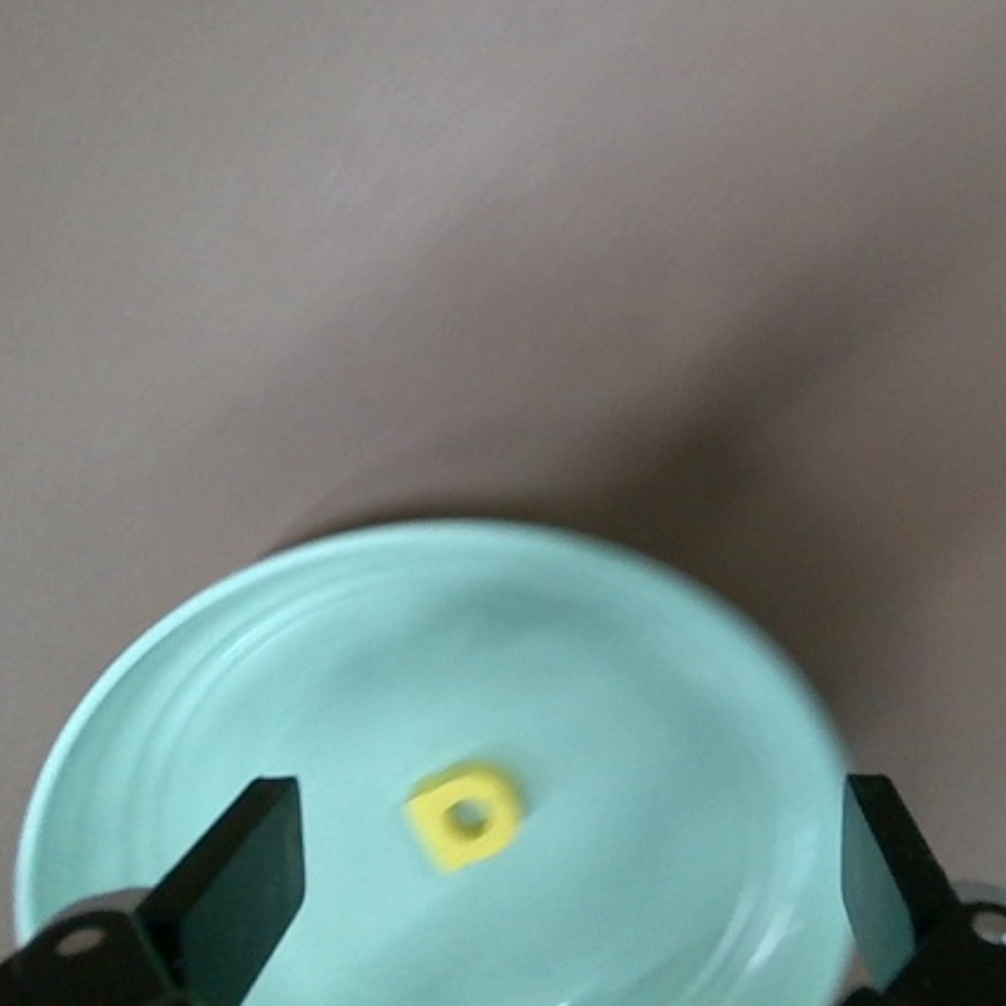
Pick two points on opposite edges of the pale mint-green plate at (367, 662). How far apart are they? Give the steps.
True size ≈ 17.7 cm
Edge pixels: (48, 763), (841, 763)
Size in pixels = 841 − 48 = 793 px
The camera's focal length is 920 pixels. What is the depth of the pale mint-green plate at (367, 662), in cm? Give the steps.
Depth = focal length × true size / size in pixels = 920 × 17.7 / 793 = 20.5 cm
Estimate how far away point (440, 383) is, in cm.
21.1
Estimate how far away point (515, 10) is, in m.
0.20
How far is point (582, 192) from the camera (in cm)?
20.6
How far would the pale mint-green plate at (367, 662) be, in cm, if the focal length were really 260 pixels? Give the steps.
Depth = focal length × true size / size in pixels = 260 × 17.7 / 793 = 5.8 cm
